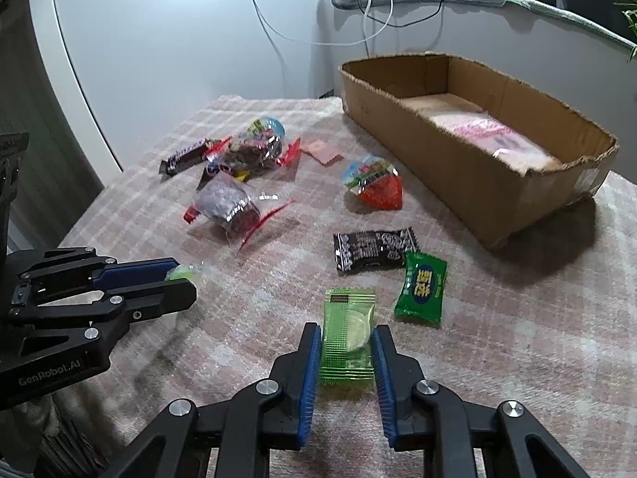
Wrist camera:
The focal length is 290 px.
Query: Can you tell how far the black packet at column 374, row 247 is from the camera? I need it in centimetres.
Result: 16.7
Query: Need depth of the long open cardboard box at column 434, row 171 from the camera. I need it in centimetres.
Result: 18.5
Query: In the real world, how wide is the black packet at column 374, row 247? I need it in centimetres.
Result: 2.3
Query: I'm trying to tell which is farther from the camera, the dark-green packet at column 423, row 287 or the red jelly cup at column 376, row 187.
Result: red jelly cup
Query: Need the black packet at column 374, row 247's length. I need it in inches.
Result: 2.0
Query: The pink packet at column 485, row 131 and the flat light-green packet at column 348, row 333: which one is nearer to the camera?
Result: flat light-green packet
